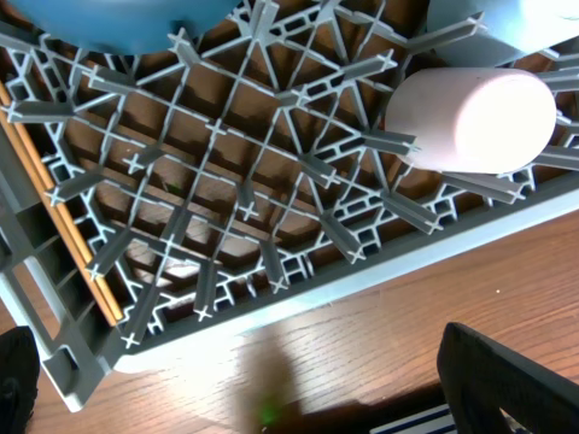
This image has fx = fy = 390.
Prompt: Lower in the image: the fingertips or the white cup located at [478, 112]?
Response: In the image, the fingertips appear lower than the white cup located at [478, 112].

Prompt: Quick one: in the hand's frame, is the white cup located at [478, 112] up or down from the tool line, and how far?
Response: I'd say 3.4 cm up.

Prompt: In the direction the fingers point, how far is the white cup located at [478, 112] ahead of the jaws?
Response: Around 14.7 cm to go.

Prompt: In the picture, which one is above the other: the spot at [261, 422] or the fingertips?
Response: The fingertips appear above the spot at [261, 422] in the picture.

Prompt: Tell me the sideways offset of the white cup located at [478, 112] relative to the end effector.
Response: From here, 13.0 cm right.

